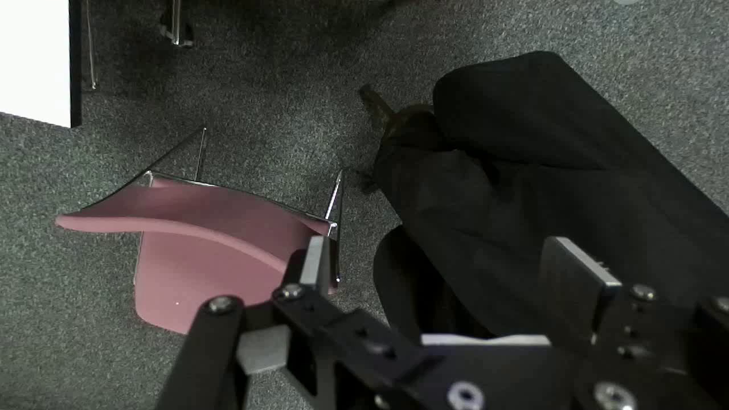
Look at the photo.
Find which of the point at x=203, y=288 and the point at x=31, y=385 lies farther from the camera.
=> The point at x=31, y=385
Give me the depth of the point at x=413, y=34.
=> 1.21 m
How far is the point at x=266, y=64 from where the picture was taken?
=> 1.23 m
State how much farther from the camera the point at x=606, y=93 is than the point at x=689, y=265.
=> 0.99 m
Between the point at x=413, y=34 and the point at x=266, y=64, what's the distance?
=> 0.47 m
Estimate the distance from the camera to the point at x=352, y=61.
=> 1.23 m
